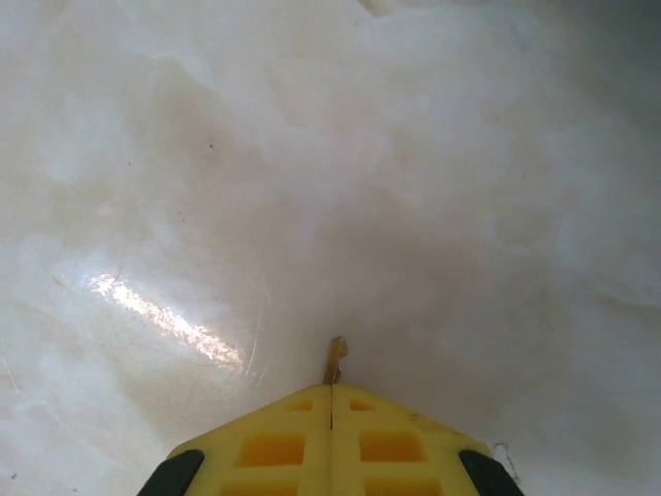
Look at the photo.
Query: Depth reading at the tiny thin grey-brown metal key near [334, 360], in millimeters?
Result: roughly 96 mm
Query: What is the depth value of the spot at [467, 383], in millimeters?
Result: roughly 95 mm
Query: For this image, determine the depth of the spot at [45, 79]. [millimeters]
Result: roughly 91 mm
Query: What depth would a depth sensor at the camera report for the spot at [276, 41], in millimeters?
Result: roughly 87 mm
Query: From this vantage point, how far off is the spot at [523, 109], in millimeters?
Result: roughly 86 mm
